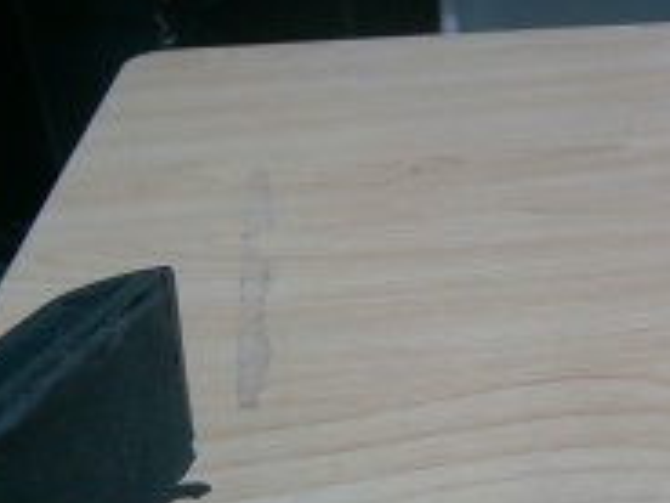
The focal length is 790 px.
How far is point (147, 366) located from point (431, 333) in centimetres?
15.2

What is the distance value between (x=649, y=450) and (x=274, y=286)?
0.131 metres

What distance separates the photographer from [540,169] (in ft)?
1.057

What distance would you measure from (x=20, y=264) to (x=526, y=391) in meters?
0.182

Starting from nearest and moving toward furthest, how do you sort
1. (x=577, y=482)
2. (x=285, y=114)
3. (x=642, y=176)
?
1. (x=577, y=482)
2. (x=642, y=176)
3. (x=285, y=114)

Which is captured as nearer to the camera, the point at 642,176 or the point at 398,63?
the point at 642,176

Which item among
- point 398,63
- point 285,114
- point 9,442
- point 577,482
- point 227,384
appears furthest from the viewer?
point 398,63

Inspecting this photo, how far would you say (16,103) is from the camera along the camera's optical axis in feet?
4.459

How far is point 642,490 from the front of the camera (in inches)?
6.63

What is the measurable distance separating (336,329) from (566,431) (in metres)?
0.078

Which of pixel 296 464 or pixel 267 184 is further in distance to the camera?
pixel 267 184

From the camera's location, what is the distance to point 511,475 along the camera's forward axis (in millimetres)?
178

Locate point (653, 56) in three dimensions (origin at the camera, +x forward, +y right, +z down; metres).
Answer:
(0.446, 0.188, -0.116)

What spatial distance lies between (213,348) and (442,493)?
88mm

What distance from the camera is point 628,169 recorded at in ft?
1.034

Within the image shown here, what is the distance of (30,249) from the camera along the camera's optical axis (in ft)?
0.987

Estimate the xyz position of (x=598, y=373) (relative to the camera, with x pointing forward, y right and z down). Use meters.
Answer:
(0.205, 0.071, 0.033)

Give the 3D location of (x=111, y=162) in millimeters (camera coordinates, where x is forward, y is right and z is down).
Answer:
(363, -93, -38)

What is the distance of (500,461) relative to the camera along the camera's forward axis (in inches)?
7.20

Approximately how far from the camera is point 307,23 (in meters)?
1.713

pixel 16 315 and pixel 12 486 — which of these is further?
pixel 16 315

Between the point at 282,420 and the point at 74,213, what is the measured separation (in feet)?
0.509

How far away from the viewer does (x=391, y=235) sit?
0.933 ft
